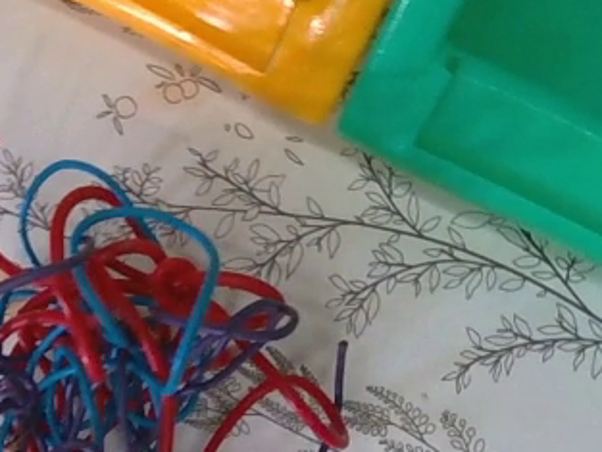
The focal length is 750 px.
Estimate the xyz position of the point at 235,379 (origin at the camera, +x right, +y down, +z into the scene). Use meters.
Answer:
(-0.016, 0.037, 0.183)

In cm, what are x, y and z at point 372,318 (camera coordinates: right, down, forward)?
(1.7, 2.2, 18.4)

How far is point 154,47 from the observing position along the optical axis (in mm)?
188

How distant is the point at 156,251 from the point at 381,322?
57 millimetres

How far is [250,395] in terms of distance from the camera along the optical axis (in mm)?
181

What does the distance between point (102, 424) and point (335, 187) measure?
0.08 meters

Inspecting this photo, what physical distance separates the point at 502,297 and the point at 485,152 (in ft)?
0.16

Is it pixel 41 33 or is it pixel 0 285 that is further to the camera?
pixel 41 33

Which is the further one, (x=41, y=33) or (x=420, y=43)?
(x=41, y=33)

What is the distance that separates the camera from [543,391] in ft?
0.60

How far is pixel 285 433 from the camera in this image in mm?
182

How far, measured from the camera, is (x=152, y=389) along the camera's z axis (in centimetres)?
15.5

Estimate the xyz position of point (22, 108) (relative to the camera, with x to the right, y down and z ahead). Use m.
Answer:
(-0.072, -0.030, 0.187)

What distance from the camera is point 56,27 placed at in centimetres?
18.8

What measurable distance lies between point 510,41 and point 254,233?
77 mm

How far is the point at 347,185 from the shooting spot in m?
0.19

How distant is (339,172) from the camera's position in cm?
18.7

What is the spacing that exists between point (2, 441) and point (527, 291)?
12.7cm

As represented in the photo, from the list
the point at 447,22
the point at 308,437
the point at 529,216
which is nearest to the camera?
the point at 447,22

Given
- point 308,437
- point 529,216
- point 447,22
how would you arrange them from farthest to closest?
point 308,437 → point 529,216 → point 447,22

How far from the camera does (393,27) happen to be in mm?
135

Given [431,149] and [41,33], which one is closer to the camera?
[431,149]

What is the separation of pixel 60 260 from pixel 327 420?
7.5 cm
